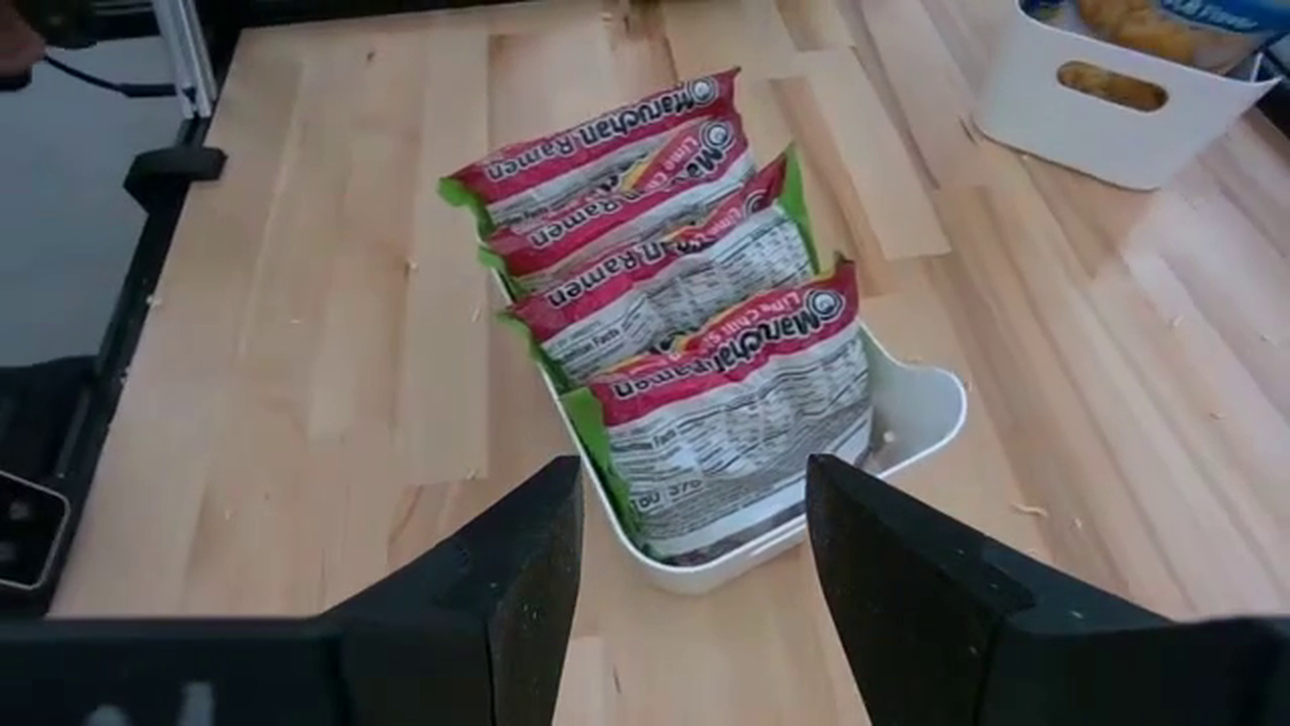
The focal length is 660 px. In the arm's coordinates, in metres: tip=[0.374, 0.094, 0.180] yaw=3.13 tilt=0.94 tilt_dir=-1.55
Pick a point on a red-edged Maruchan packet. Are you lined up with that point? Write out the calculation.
Red-edged Maruchan packet: at (535, 174)
Going straight down, the gripper lands at: (683, 664)
Offset right in the picture: about -0.056 m
Offset up in the picture: about 0.169 m
Picture right, in the arm's axes = (cos(yaw), sin(yaw)) = (cos(3.13), sin(3.13)) = (-1.000, 0.012)
Picture up, in the arm's axes = (-sin(yaw), cos(yaw)) = (-0.012, -1.000)
Move = offset right * picture right + offset up * picture up = -0.056 * (-1.000, 0.012) + 0.169 * (-0.012, -1.000) = (0.054, -0.170) m
Target = tip + move = (0.374, 0.094) + (0.054, -0.170) = (0.428, -0.076) m
Length of the move = sqrt(0.054^2 + (-0.170)^2) = 0.178 m
Lined up (within 0.02 m)? 0.178 >= 0.02, so no
